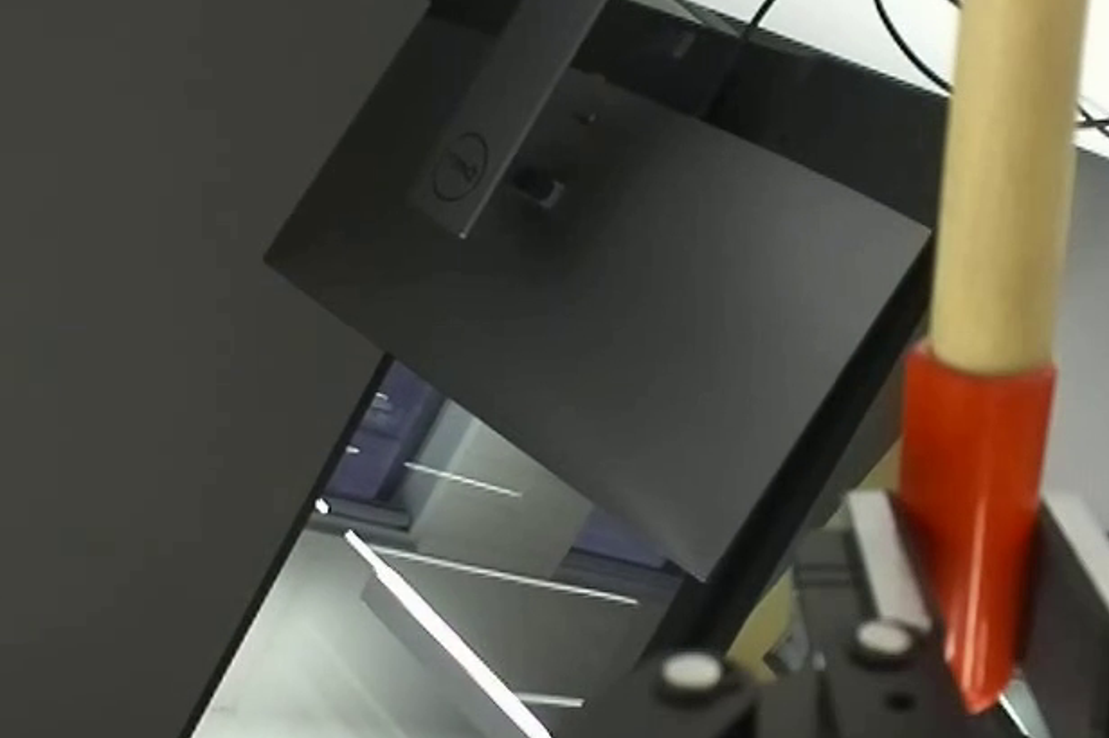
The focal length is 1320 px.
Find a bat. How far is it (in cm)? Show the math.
Location: (1023, 101)
Edge pixels: (935, 235), (1064, 248)
Apparent span = √((1064 − 935)² + (248 − 235)²) = 130 px
True span ≈ 1.5 cm
Depth = focal length × true span ÷ apparent span = 1320 × 1.5 ÷ 130 = 15.2 cm
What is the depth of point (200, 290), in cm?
182.4
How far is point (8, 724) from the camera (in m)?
1.962
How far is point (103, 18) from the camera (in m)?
1.567
